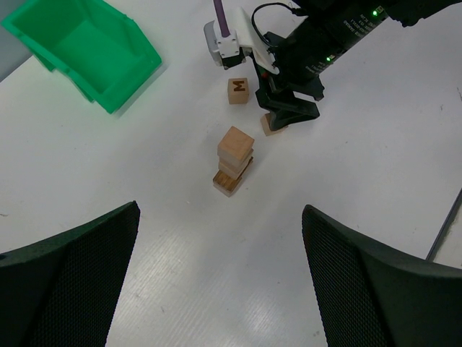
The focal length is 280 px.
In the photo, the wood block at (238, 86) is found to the right of the gripper.
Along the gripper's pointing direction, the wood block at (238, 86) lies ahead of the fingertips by 307 mm.
